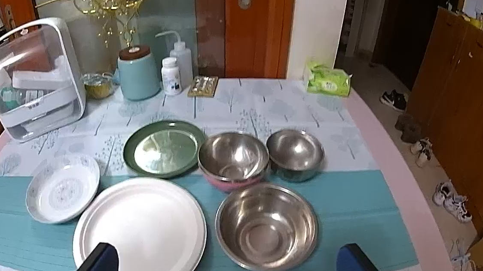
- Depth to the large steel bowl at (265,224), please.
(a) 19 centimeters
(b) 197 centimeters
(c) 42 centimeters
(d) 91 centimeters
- (c)
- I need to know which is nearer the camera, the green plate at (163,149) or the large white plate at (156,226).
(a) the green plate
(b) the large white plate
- (b)
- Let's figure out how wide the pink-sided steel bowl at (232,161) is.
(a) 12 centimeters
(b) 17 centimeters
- (a)
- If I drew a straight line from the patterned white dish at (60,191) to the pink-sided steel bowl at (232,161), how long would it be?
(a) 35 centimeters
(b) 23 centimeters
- (a)
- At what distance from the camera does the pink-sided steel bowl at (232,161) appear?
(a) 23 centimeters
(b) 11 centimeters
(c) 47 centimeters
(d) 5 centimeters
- (c)
